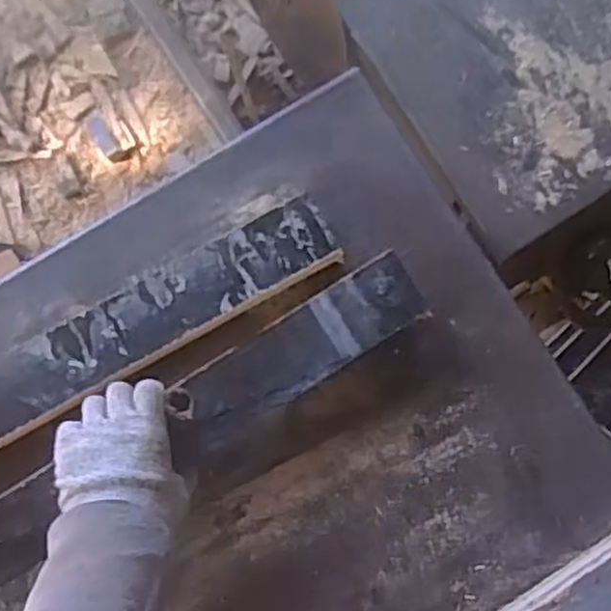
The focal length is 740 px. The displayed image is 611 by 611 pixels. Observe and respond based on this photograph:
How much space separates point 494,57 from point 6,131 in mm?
503

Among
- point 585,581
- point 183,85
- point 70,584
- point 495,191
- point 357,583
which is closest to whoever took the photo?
point 70,584

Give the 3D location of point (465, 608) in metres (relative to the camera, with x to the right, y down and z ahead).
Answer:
(0.150, 0.283, 0.645)

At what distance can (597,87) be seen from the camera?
0.771m

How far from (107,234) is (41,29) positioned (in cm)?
26.7

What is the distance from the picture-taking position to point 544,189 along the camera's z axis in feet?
2.445

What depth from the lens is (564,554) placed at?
65.1cm

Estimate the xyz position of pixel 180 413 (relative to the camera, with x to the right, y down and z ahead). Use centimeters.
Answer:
(-10.4, 9.5, 63.0)

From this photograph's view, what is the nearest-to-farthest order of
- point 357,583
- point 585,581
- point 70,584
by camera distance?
point 70,584 → point 585,581 → point 357,583

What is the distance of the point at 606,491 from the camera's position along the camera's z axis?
26.29 inches

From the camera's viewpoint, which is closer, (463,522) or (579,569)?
(579,569)

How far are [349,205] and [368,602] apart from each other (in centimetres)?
37.7

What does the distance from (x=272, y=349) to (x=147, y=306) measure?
0.126m

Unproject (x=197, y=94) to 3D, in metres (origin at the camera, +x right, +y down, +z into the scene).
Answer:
(-0.106, -0.205, 0.832)

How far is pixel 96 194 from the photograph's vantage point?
32.70 inches

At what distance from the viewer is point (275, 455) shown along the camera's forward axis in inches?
27.18

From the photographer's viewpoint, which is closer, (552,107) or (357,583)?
(357,583)

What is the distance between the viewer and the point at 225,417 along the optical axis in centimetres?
62.7

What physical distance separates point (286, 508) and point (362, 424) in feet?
0.351

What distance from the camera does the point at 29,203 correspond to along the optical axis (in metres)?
0.833

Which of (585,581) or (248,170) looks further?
(248,170)

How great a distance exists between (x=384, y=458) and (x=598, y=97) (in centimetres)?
41.5

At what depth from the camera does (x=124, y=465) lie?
55.8 cm
